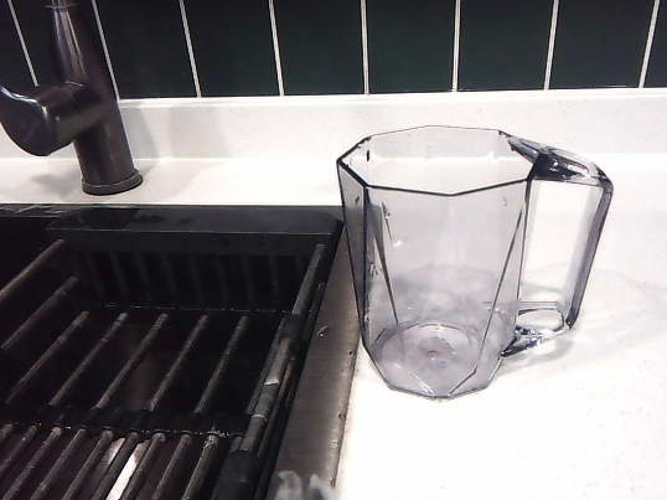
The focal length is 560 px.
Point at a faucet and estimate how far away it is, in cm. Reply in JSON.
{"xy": [46, 118], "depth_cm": 39.2}
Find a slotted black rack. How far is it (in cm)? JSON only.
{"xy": [123, 379], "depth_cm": 37.1}
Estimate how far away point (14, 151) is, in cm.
55.9
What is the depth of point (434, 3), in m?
0.461
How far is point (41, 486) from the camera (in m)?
0.295
